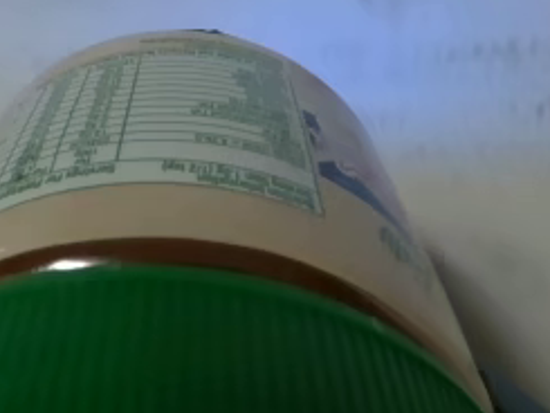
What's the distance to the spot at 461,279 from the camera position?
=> 22.1 centimeters
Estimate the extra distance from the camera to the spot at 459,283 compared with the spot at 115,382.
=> 16.8 centimeters
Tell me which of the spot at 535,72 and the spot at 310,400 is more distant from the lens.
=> the spot at 535,72
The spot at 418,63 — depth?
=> 18.6 centimeters
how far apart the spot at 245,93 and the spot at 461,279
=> 14.4 centimeters
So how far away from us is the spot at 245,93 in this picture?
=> 9.3 centimeters
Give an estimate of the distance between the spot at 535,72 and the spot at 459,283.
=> 6.7 centimeters
